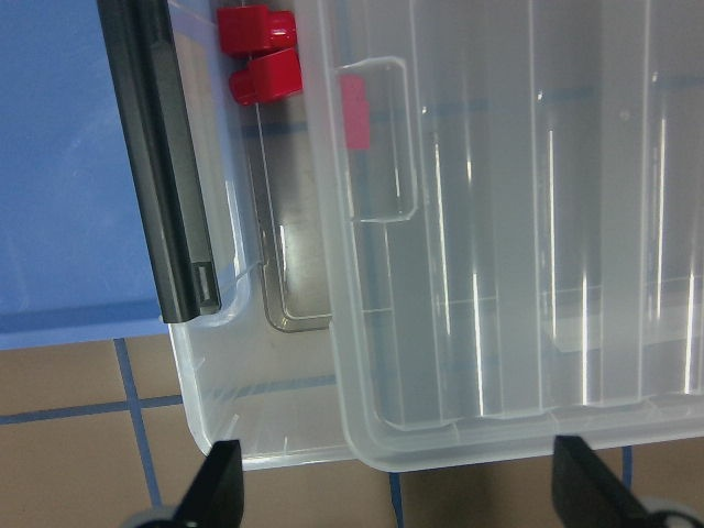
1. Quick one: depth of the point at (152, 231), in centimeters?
27.2cm
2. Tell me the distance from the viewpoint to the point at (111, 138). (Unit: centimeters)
42.4cm
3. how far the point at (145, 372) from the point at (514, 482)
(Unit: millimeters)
379mm
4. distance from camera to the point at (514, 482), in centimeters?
51.8cm
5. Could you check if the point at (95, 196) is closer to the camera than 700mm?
yes
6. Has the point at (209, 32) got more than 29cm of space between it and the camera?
yes
